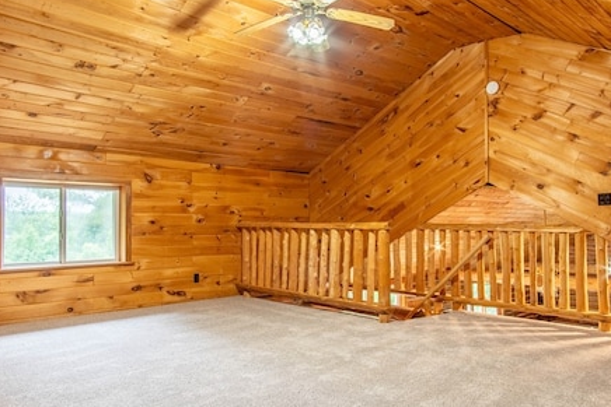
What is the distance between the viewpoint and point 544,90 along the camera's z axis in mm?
4948

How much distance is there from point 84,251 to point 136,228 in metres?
0.60

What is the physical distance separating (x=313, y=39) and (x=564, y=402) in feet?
8.79

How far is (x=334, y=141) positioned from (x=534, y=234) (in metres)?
2.95

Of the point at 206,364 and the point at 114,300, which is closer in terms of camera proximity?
the point at 206,364

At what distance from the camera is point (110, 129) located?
5076 mm

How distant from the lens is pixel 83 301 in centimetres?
525

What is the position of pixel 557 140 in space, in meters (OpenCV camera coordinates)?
(2.53, -0.64, 4.91)

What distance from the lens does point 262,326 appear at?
460 centimetres

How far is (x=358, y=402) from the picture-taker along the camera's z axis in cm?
267

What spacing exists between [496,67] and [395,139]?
151 centimetres

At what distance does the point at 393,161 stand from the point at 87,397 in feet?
15.2

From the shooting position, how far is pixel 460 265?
5325mm

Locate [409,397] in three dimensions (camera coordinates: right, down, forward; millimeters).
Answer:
(583, 1088, 2732)

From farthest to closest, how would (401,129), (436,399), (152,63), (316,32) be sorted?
(401,129) → (152,63) → (316,32) → (436,399)

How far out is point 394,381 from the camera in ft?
9.91

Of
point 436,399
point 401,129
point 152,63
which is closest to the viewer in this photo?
point 436,399

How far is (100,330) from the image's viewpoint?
447 centimetres

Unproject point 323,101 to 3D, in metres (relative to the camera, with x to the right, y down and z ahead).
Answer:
(0.21, -1.22, 5.84)

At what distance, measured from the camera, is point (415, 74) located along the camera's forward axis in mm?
5871

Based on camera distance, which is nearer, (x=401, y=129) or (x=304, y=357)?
(x=304, y=357)

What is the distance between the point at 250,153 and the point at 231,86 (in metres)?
1.48

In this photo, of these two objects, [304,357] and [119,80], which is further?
[119,80]
